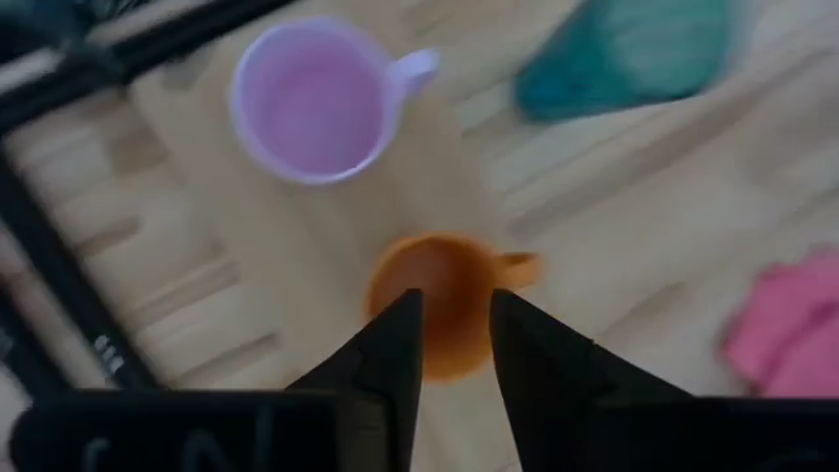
Assess: does a 4in forward motion of the gripper leave the fingertips short of the handle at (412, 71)? Answer: yes
Answer up or down. In the frame, which way is the handle from the orange mug? Answer: up
Relative to the handle, is the gripper on the left side? Answer: no
